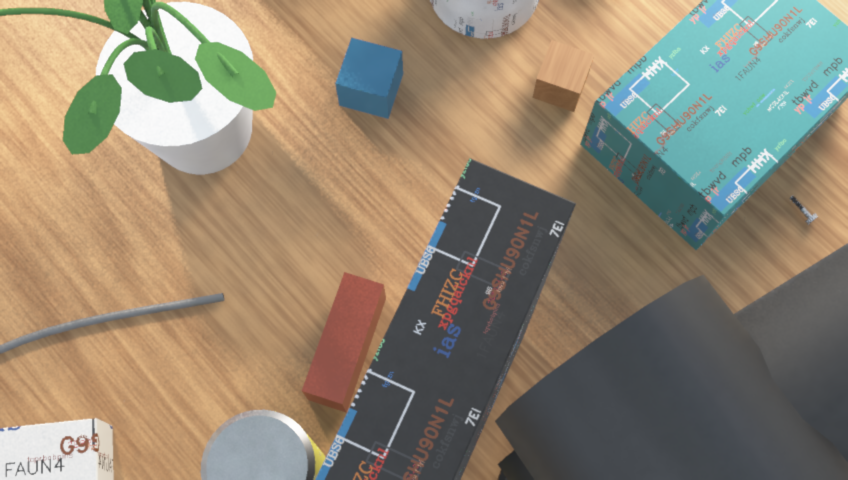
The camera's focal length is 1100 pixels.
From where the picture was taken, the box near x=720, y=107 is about 0.74 meters away.
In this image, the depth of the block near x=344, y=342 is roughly 0.73 meters.
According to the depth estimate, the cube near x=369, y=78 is 0.79 meters from the camera.
